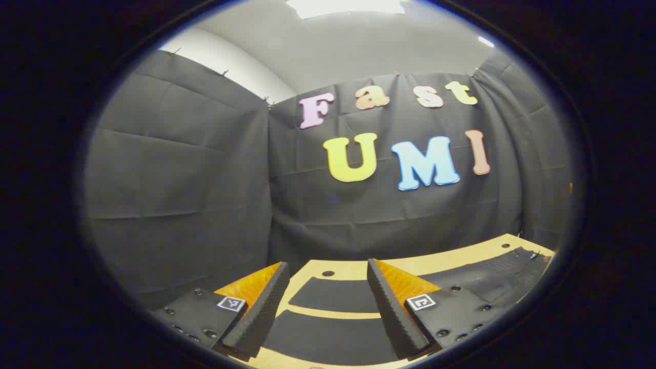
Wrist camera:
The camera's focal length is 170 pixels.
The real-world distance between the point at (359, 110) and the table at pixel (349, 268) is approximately 1.242 metres.
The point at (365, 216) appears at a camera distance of 1.038 metres.
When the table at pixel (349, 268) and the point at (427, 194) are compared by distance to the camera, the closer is the table at pixel (349, 268).
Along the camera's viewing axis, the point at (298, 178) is 1.320 metres out.
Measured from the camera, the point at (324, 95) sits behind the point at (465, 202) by 0.557 metres.
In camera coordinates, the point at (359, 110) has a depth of 1.146 metres.
